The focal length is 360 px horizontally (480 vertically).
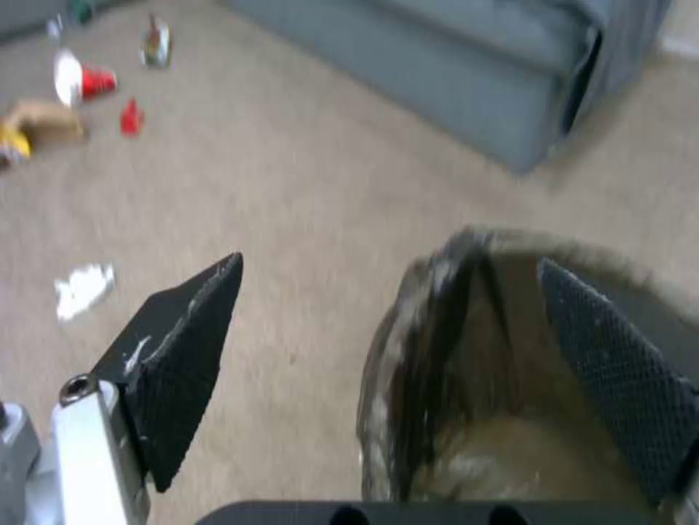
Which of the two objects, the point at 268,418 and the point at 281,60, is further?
the point at 281,60

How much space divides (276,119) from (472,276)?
2.354 ft

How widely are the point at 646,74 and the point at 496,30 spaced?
64.8cm

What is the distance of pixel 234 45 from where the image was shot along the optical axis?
3.647 ft

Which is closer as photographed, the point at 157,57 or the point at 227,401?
the point at 227,401

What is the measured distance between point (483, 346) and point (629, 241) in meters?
0.500

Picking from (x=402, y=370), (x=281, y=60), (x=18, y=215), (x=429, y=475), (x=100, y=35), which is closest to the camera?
(x=402, y=370)

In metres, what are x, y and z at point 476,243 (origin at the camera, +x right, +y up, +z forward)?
(0.093, 0.016, 0.270)

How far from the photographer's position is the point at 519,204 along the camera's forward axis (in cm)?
69.6

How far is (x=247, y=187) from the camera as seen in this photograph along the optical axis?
2.409ft

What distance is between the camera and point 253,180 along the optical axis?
746 millimetres

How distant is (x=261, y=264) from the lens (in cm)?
62.0

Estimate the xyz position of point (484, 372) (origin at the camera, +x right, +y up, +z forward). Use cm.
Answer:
(12.4, -7.0, 34.1)

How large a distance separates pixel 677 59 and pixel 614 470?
1.134 m

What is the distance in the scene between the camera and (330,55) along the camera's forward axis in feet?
3.268

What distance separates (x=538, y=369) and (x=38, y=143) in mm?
1059

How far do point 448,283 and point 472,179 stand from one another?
1.725 ft

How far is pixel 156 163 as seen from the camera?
78.1 centimetres

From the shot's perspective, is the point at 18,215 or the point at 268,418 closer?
the point at 268,418

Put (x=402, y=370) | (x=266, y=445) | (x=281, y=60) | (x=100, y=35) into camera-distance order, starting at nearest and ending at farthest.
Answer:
(x=402, y=370)
(x=266, y=445)
(x=281, y=60)
(x=100, y=35)

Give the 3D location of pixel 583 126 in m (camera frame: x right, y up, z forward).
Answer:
(0.540, 0.257, 0.842)

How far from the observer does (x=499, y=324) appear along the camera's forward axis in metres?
0.309

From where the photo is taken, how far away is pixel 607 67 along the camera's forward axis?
583mm
